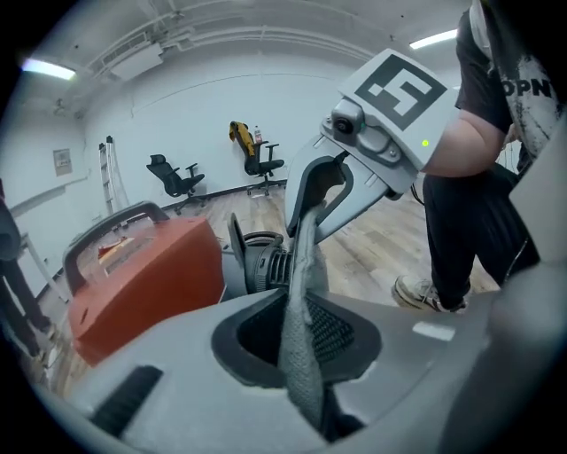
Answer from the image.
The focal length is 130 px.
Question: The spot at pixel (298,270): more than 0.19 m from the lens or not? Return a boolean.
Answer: false

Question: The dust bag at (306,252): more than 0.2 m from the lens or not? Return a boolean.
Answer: false

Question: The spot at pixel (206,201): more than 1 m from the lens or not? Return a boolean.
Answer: true

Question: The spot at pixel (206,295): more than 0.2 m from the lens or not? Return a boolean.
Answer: false

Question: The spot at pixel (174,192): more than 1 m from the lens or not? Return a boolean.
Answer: true

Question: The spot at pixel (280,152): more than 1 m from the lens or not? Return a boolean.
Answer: true

